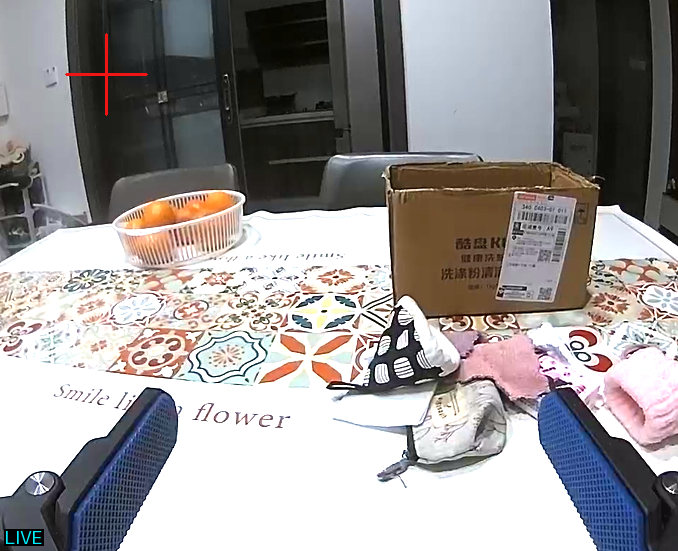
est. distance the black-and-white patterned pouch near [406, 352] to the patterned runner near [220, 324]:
26.3cm
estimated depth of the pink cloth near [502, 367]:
35.6cm
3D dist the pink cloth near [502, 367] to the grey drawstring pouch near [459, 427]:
8.7cm
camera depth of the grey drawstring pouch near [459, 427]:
29.5cm
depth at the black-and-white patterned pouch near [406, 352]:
34.3cm
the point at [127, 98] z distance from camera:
181.0cm
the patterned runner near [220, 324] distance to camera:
51.7cm
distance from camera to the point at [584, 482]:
7.8cm
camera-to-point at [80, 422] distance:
35.4cm
